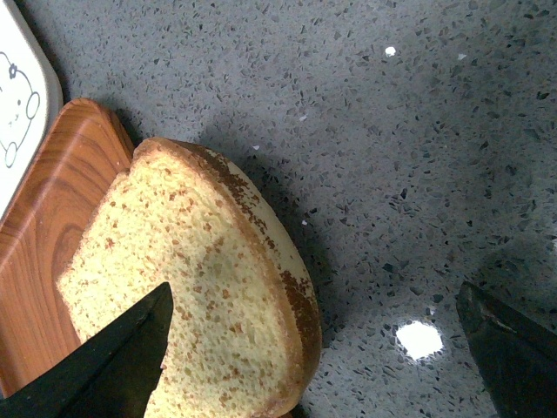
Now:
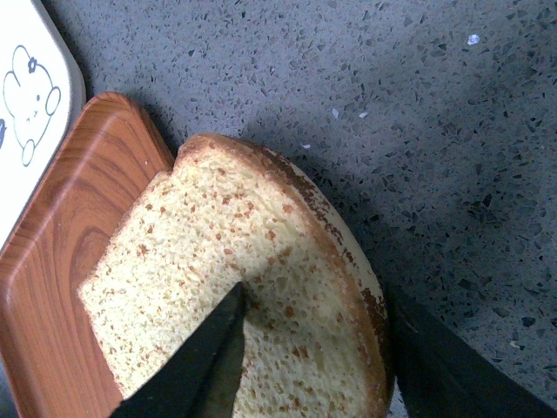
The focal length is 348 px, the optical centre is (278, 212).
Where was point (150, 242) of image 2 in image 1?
[115, 235]
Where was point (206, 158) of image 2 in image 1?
[156, 160]
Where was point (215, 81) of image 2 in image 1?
[177, 88]
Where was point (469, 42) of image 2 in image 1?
[387, 54]
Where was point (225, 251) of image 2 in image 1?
[173, 241]
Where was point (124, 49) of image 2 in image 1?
[96, 57]
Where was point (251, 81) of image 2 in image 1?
[208, 88]
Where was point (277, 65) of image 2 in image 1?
[230, 74]
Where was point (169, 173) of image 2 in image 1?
[127, 173]
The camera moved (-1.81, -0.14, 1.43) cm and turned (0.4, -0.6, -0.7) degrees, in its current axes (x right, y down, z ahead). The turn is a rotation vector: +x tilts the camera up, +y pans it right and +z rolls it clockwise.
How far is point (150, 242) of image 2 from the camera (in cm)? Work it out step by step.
In image 1: (115, 235)
Lens distortion: small
With the camera's turn undone = (115, 235) rotated by (-0.4, 0.6, 0.7) degrees = (119, 235)
Shift in x = 119 - 150 = -31 px
Pixels from centre = 119 - 278 = -159 px
Depth = (focal length * move right - pixels from centre * move ahead) / shift = (348 * (-1.81) - (-159) * 1.43) / (-31) = (-629.88 - (-227.37)) / (-31) = -402.51 / (-31) = 13.0 cm
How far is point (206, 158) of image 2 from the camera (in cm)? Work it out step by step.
In image 1: (156, 160)
Lens distortion: small
With the camera's turn undone = (156, 160) rotated by (-0.4, 0.6, 0.7) degrees = (161, 161)
Shift in x = 161 - 206 = -45 px
Pixels from centre = 161 - 278 = -117 px
Depth = (focal length * move right - pixels from centre * move ahead) / shift = (348 * (-1.81) - (-117) * 1.43) / (-45) = (-629.88 - (-167.31)) / (-45) = -462.57 / (-45) = 10.3 cm
